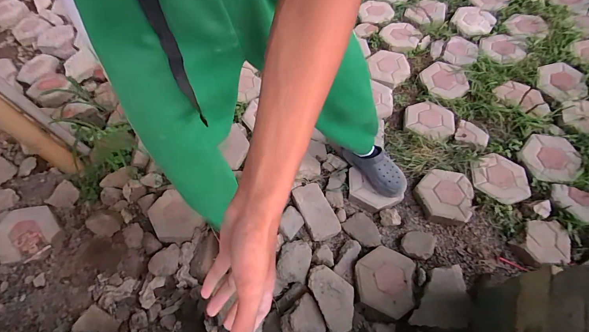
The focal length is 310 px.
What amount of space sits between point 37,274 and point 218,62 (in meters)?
1.096

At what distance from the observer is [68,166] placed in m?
1.260

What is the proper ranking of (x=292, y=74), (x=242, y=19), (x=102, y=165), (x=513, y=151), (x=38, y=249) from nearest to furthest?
(x=292, y=74) → (x=242, y=19) → (x=38, y=249) → (x=513, y=151) → (x=102, y=165)

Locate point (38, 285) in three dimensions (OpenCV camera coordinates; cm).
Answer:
(-87.2, 40.5, 104.2)

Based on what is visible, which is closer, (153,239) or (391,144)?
(153,239)

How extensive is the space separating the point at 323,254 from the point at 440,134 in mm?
689

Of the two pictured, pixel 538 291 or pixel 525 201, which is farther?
pixel 525 201

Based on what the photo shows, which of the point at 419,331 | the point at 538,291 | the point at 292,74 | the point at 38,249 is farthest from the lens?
the point at 38,249

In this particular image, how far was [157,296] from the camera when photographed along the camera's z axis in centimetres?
102.1

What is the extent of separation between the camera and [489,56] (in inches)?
53.97

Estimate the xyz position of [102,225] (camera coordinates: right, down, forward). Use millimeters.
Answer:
(-709, 221, 1132)

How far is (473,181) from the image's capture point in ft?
3.752

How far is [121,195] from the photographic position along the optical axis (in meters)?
1.186

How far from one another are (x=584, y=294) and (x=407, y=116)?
877 mm

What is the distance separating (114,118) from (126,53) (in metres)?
1.148

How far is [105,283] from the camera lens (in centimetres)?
104.3

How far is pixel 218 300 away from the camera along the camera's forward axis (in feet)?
1.167

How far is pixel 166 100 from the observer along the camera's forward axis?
0.493 m

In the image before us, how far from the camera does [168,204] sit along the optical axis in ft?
3.767

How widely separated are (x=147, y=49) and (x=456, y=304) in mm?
987

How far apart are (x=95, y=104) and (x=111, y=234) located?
2.301 feet

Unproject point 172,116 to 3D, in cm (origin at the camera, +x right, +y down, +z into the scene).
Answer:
(-20.1, -8.2, 50.7)
